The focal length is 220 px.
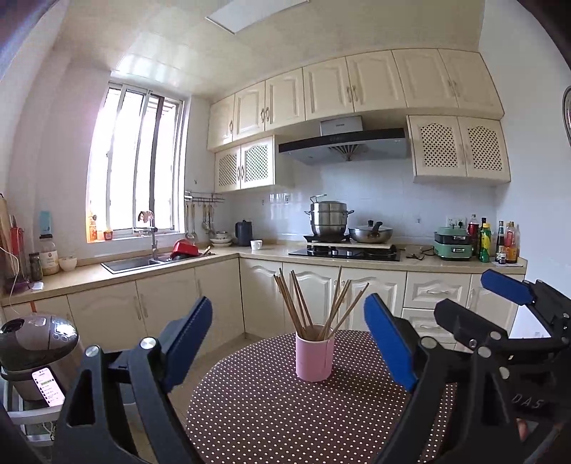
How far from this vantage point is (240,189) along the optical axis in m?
1.99

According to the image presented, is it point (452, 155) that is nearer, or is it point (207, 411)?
point (207, 411)

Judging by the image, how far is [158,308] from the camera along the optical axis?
3.533ft

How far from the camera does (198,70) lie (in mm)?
1329

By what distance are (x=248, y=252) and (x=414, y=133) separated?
151.2cm

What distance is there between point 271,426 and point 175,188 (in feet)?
6.63

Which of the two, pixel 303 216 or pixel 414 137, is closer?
pixel 414 137

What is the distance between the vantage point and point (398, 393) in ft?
1.04

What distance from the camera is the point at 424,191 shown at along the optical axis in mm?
1433

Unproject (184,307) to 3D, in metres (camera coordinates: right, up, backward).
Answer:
(-0.654, -0.437, -1.239)

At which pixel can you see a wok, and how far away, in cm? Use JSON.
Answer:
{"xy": [371, 234], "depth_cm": 131.4}

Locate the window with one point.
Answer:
(135, 171)

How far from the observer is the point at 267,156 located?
5.842ft

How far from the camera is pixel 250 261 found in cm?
164.3

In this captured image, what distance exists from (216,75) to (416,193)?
1.96 meters

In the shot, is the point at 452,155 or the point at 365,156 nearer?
the point at 452,155

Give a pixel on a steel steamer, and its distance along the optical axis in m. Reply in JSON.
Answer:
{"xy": [329, 217], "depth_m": 1.515}

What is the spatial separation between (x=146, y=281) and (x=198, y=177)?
125.5cm

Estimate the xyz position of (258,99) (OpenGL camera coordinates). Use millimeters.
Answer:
(-247, 1217, -1629)

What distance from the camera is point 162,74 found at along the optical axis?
1247 mm
